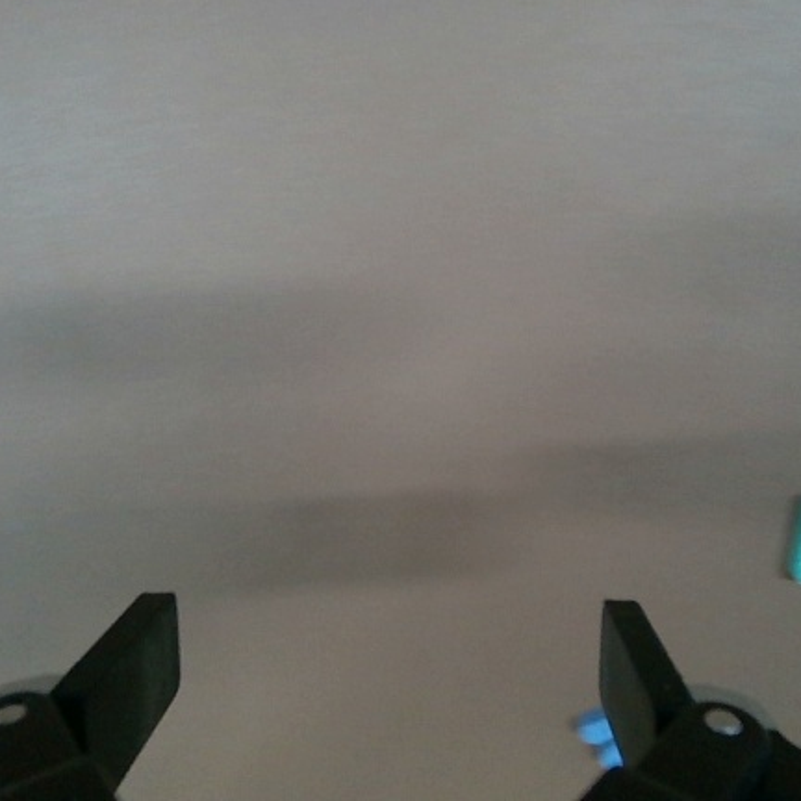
For a narrow frame that holds only half the photo, right or left, which half should go in so the blue letter is included? -> right
Compared with the spot now at the image centre, does the blue letter slip out of the picture later or earlier when the camera turns right? -> later
